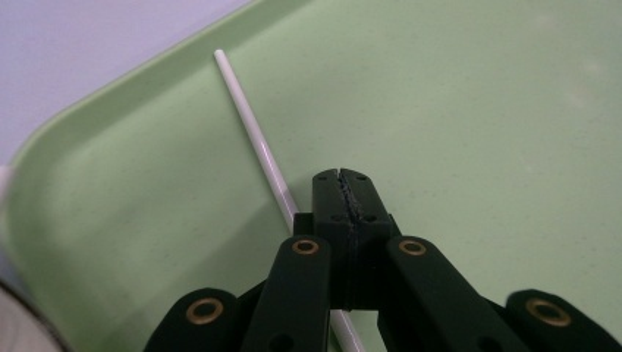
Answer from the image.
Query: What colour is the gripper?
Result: Black
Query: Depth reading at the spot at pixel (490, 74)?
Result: 15 cm or so.
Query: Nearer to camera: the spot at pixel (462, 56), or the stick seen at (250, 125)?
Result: The closer one is the stick seen at (250, 125).
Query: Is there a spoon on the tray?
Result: No
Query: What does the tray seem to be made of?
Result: Plastic
